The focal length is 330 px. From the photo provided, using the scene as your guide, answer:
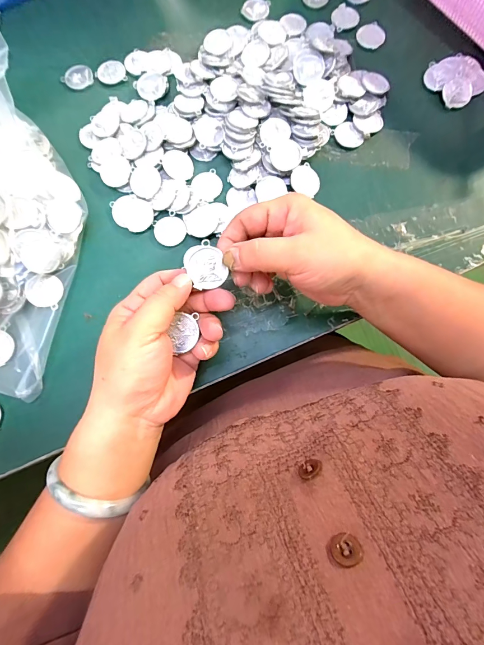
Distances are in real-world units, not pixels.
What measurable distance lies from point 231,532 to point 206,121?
1.117 ft

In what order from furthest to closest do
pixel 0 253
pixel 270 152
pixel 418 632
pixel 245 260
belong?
1. pixel 270 152
2. pixel 0 253
3. pixel 245 260
4. pixel 418 632

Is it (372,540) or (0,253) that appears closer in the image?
(372,540)

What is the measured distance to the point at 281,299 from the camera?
294mm

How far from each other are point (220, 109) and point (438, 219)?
23.6 cm

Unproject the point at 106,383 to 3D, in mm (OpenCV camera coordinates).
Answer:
(-83, 38, 203)

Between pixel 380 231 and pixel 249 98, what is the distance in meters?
0.181

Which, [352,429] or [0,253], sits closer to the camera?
[352,429]

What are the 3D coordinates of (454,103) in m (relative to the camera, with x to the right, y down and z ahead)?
(0.212, -0.220, 0.330)

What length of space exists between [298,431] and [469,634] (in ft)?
0.348

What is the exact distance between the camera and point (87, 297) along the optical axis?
295mm

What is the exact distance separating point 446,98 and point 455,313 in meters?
0.247

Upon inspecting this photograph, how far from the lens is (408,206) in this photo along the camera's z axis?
12.31 inches

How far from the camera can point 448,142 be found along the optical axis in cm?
32.6

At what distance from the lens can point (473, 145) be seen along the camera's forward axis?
0.326 meters

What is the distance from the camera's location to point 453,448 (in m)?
0.162

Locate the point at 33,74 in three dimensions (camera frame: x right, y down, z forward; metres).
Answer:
(-0.227, -0.271, 0.360)

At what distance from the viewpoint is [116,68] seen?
34.8 cm

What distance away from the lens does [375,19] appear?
354mm

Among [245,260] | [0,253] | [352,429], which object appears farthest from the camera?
[0,253]

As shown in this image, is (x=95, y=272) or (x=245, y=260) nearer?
(x=245, y=260)

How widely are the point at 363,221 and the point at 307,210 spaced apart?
119 millimetres

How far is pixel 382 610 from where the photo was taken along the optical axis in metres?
0.127
